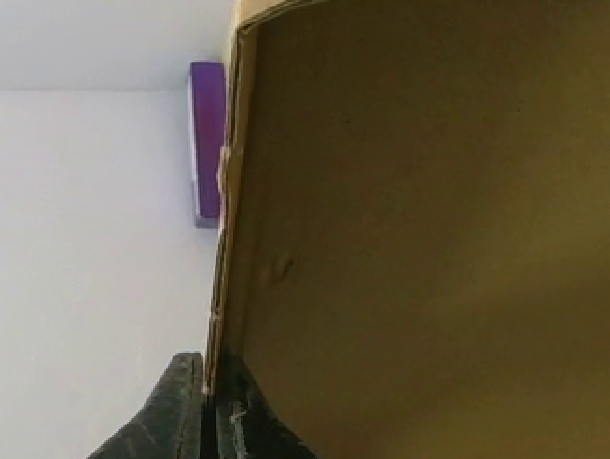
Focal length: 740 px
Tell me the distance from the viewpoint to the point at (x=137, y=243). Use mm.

Roughly 839mm

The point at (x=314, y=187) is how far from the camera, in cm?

Roughly 14.9cm

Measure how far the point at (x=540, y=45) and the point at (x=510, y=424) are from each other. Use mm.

Roughly 95mm

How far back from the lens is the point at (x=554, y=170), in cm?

Roughly 15.8cm

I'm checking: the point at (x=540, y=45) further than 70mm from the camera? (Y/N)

Y

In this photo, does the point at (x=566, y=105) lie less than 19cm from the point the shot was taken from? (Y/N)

Y

